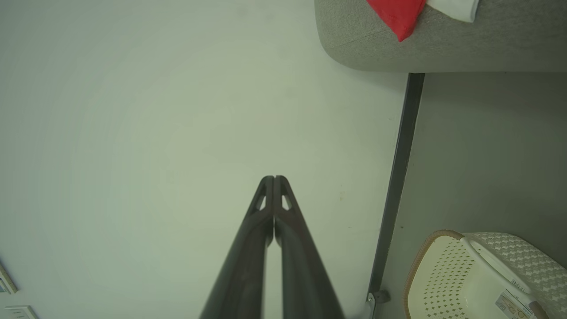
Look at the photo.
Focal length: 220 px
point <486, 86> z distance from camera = 430 mm
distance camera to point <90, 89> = 469 mm
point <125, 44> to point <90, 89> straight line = 128 mm
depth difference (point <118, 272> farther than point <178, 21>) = 241 mm
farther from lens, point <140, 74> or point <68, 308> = point <68, 308>
